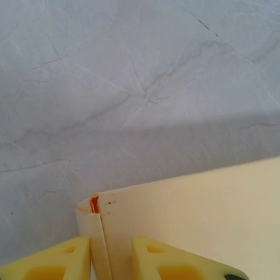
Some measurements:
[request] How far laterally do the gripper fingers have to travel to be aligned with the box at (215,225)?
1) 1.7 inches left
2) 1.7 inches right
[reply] 2
